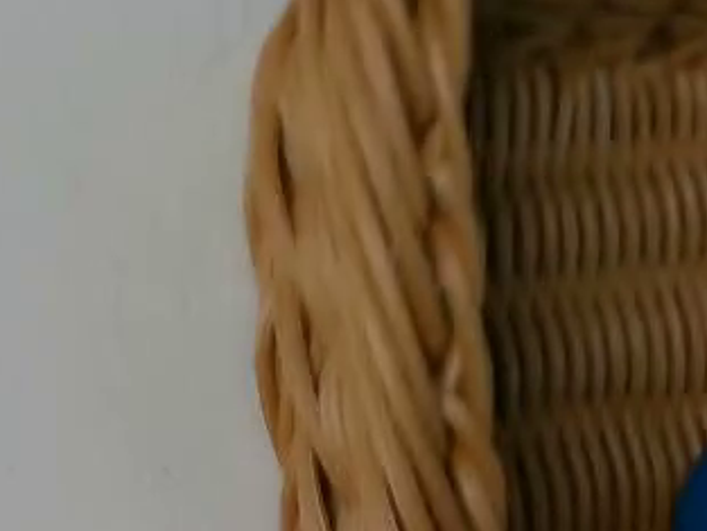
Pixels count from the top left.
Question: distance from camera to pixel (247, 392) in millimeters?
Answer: About 219 millimetres.

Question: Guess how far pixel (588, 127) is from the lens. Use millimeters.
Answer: About 233 millimetres.

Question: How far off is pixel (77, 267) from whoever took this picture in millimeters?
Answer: About 204 millimetres.

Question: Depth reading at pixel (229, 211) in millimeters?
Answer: About 221 millimetres.

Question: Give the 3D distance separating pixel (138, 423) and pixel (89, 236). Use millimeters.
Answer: About 29 millimetres.

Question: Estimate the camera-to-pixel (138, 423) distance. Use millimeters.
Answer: About 207 millimetres.

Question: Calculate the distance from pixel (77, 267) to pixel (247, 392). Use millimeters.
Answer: About 34 millimetres.

